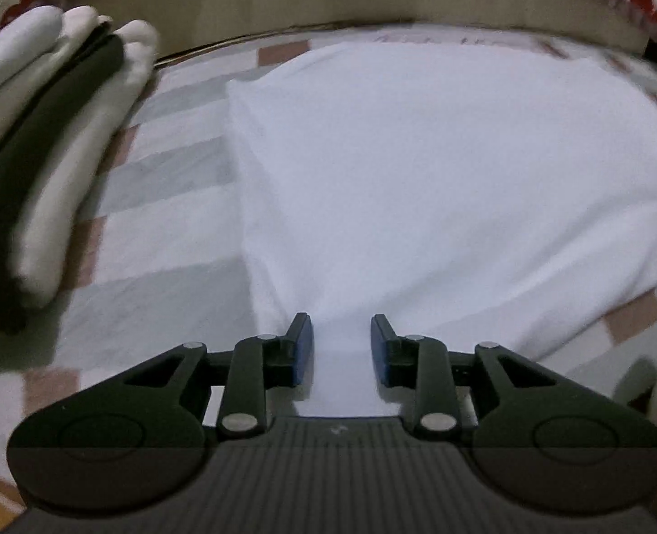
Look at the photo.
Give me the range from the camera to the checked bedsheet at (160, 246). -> It's about 8.4 inches away.
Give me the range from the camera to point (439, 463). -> It's about 2.0 inches away.
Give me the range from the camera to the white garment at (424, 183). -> It's about 8.2 inches away.
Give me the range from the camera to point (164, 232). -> It's about 8.6 inches away.
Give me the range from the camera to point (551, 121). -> It's about 9.7 inches away.
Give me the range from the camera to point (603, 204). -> It's about 7.6 inches away.
